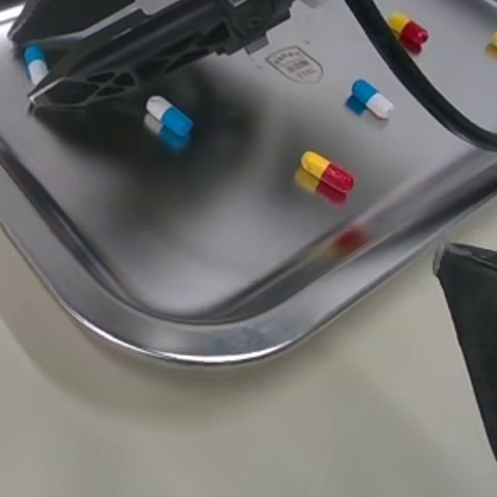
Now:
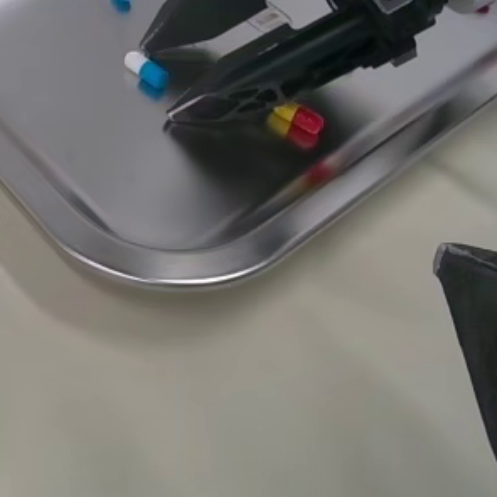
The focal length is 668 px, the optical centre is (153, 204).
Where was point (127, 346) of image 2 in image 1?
[134, 421]
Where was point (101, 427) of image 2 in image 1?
out of view
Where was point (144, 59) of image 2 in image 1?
[167, 104]
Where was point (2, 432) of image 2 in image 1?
out of view
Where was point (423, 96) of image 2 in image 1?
[460, 155]
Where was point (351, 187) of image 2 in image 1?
[384, 258]
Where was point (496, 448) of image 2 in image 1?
on the gripper
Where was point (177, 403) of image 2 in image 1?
[186, 489]
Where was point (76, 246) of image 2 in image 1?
[85, 313]
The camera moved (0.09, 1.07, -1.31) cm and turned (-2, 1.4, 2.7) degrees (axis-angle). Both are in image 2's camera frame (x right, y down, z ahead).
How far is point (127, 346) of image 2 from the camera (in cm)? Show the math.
Same point in image 1: (134, 421)
Lens distortion: small
Without the rotation = (134, 421) rotated by (2, -1.4, -2.7) degrees = (128, 397)
Parallax in y = 397 - 346 = 51 px
Pixels from centre = 397 - 204 = 193 px
Depth = (focal length * move down - pixels from centre * move ahead) / parallax = (668 * 1.07 - 193 * (-1.31)) / 51 = (714.76 - (-252.83)) / 51 = 967.59 / 51 = 19.0 cm
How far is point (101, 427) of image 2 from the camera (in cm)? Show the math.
Same point in image 1: out of view, so can't triangulate
Depth by eye ≈ 17.2 cm
